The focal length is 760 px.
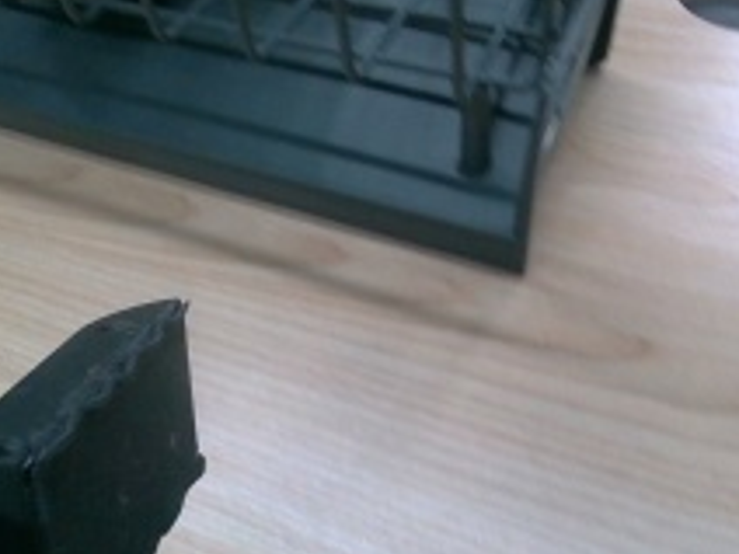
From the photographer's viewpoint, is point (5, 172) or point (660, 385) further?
point (5, 172)

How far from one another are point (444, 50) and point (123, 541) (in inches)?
6.70

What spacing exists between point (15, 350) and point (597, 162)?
168 millimetres

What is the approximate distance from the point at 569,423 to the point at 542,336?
2.5cm

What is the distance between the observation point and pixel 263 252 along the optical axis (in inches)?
8.41

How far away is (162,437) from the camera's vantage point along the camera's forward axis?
0.09 metres

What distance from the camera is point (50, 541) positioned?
2.57 inches

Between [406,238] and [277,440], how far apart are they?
6.6cm

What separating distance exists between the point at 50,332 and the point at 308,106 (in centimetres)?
9.3

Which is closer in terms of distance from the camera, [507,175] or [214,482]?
[214,482]

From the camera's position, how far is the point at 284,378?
0.19m

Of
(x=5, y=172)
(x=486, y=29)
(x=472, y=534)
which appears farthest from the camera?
(x=5, y=172)

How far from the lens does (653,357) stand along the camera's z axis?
179 millimetres

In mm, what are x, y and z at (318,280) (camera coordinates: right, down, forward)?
(-13, 1, 206)

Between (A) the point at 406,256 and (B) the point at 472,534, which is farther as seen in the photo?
(A) the point at 406,256

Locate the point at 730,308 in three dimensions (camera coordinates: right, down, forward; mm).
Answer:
(91, 8, 185)

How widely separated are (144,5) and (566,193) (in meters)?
0.13

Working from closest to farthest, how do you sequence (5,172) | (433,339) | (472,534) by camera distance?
(472,534)
(433,339)
(5,172)

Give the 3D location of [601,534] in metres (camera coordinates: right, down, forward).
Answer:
(0.049, 0.055, 0.156)

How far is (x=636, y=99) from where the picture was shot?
23.5 centimetres

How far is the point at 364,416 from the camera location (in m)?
0.18

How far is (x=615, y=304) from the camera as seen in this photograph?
19.0 centimetres

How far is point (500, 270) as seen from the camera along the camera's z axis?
20.0 centimetres
